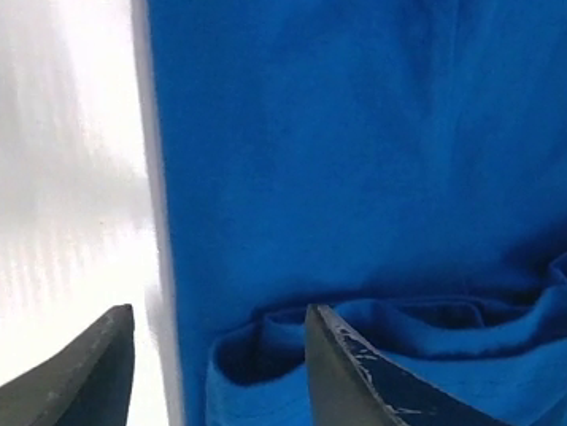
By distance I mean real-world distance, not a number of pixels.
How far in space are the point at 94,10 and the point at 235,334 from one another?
10.6cm

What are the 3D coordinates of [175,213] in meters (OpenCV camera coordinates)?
(-0.032, 0.000, 0.181)

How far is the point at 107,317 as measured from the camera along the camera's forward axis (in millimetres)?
130

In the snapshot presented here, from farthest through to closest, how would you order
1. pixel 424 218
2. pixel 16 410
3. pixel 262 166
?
pixel 424 218 → pixel 262 166 → pixel 16 410

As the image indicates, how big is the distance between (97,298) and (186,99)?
0.07 meters

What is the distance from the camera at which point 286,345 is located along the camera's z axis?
0.20 m

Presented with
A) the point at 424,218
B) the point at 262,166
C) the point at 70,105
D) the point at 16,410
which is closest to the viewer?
the point at 16,410

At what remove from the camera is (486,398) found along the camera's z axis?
8.26 inches

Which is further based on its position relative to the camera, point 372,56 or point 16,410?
point 372,56

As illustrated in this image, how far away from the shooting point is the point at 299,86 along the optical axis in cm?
18.4

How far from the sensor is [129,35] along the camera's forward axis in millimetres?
163

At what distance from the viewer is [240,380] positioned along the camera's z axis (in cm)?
19.8

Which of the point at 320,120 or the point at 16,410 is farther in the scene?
the point at 320,120

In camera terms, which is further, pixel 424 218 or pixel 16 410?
pixel 424 218

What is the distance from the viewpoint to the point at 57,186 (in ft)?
0.55

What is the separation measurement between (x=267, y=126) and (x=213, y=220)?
0.03 m

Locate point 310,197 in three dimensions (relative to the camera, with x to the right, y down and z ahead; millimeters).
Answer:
(8, -5, 195)

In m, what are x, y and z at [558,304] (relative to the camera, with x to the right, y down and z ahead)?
(0.089, 0.030, 0.209)

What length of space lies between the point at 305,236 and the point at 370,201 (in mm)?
25

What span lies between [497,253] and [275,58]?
0.364 ft

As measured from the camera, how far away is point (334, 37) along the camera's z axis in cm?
18.3

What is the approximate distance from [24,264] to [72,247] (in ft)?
0.05

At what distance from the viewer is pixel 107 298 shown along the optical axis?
0.599ft
